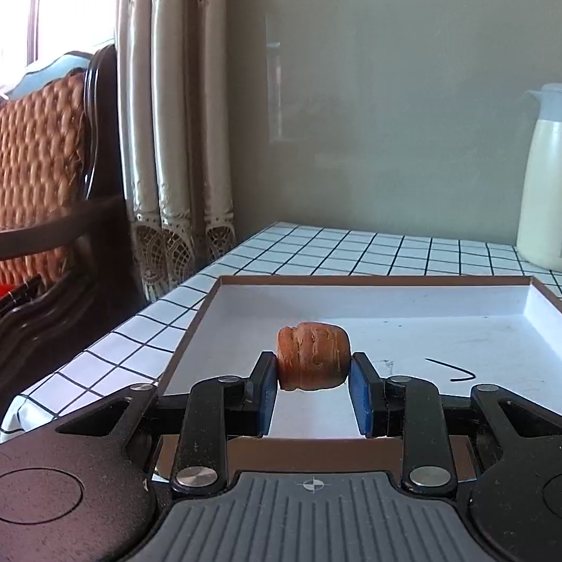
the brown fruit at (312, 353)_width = 0.03 metres
